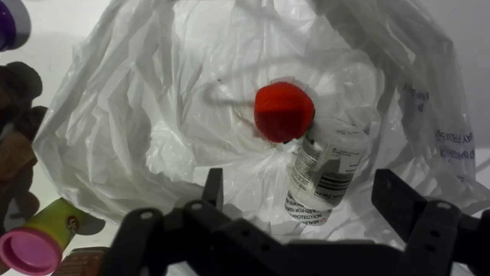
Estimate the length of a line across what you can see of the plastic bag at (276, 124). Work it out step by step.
Actual size ~ 27.8 cm
Edges: (42, 124), (469, 124)
Apparent size = 469 - 42 = 427 px
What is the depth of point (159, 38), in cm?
20.2
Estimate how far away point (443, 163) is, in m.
0.21
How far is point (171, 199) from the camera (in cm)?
25.7
